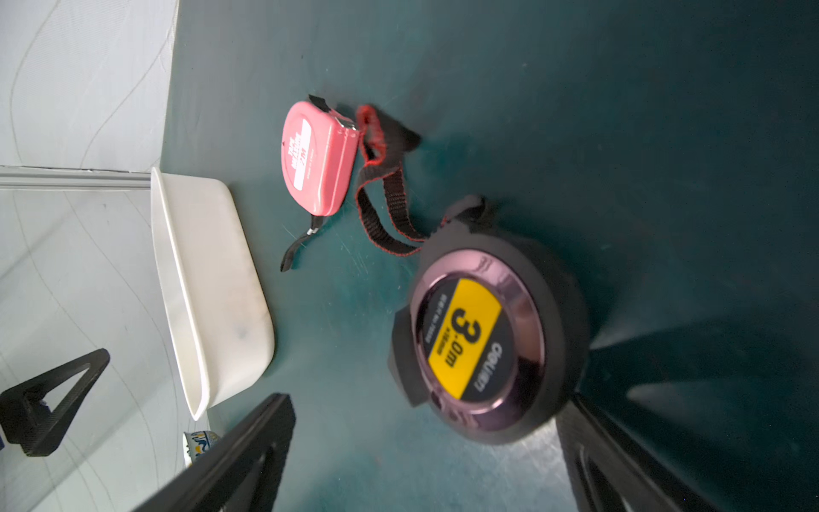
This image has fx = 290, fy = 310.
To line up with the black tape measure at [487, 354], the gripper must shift right.
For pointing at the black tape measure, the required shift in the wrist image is up.
